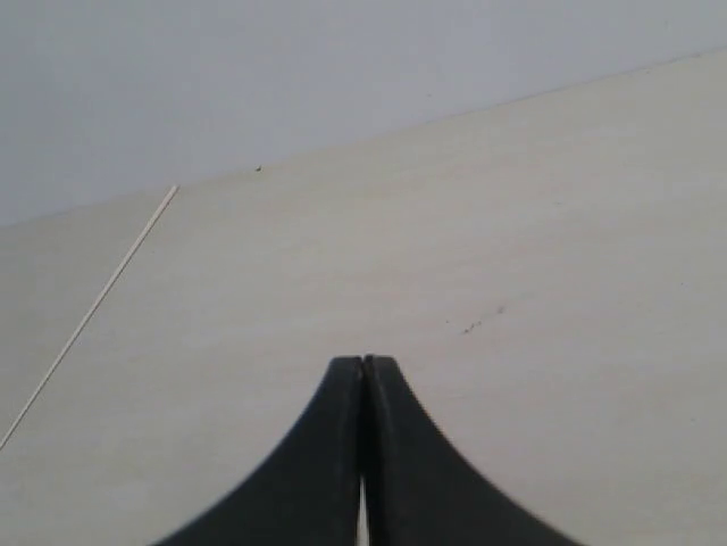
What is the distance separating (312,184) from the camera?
2.026 feet

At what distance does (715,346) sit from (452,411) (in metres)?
0.147

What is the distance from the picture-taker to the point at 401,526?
2.43 inches

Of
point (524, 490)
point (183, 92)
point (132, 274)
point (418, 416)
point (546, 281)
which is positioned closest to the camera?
point (418, 416)

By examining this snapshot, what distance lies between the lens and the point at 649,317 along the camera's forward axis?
33.6cm

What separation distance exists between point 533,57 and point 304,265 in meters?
0.335

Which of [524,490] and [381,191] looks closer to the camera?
[524,490]

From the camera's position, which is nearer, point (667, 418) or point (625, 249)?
point (667, 418)

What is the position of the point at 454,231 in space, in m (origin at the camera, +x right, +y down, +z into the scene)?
(0.078, -0.014, 0.466)

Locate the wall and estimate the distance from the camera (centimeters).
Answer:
(283,68), 62.4 centimeters

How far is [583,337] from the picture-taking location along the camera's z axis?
340 millimetres

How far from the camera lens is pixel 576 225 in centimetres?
42.5

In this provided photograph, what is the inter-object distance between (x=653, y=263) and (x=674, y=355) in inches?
3.14

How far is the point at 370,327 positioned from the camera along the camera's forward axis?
403 millimetres

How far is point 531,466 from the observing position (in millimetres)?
284

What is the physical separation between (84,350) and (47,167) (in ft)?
1.136

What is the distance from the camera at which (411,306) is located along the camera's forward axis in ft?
1.337

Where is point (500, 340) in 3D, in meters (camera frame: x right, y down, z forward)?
(0.088, 0.059, 0.357)
